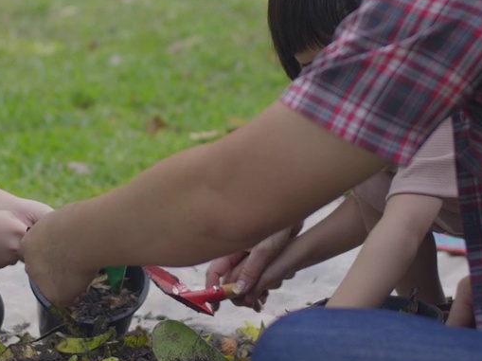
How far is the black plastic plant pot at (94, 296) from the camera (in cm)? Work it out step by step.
Endpoints: (36, 307), (148, 290)
True size ~ 24.7 cm
Size in pixels = sqrt((148 - 36)**2 + (307 - 290)**2) = 113 px
Focal length ~ 1180 px
Depth = focal length * true size / size in pixels = 1180 * 24.7 / 113 = 257.9 cm
